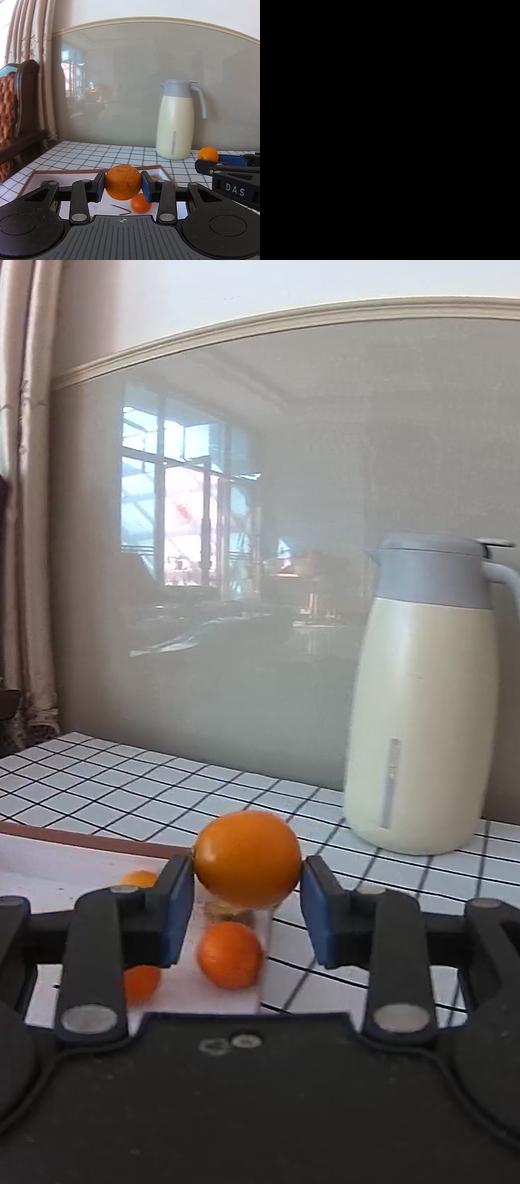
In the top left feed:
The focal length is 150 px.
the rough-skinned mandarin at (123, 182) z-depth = 12.6 cm
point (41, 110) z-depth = 61.7 cm
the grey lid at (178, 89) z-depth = 45.3 cm
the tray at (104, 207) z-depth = 27.6 cm
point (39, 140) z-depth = 56.9 cm
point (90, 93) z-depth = 63.4 cm
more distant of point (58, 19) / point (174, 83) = point (58, 19)
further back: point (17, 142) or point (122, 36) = point (122, 36)
